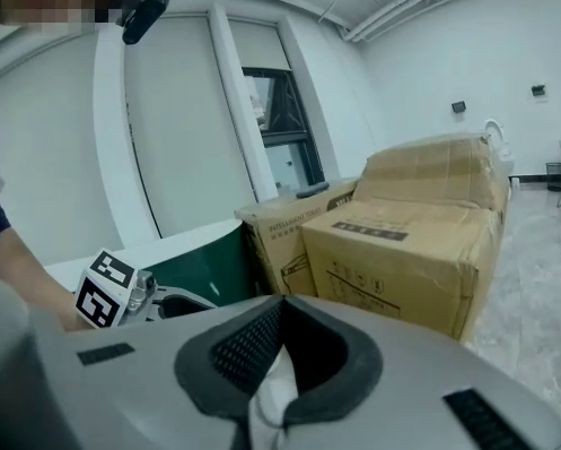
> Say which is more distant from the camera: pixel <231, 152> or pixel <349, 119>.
pixel <349, 119>
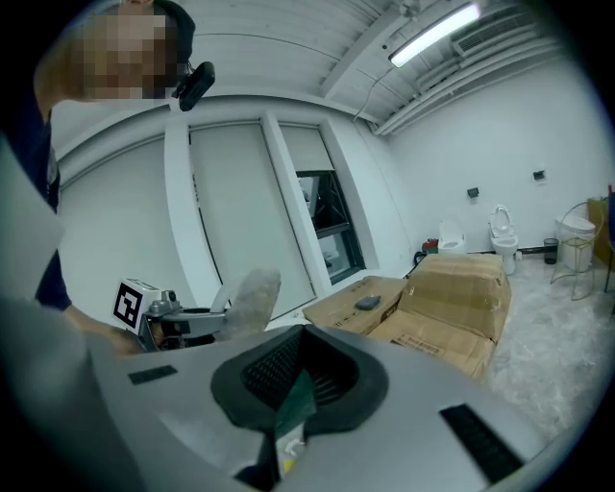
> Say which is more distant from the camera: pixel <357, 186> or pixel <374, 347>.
pixel <357, 186>
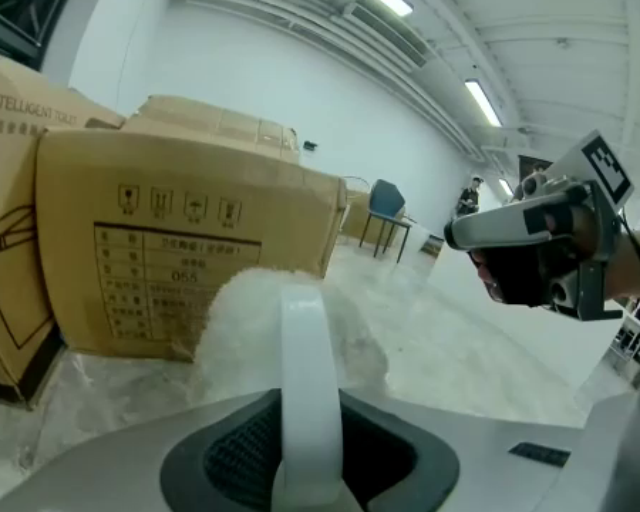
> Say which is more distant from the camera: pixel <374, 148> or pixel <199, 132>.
pixel <374, 148>
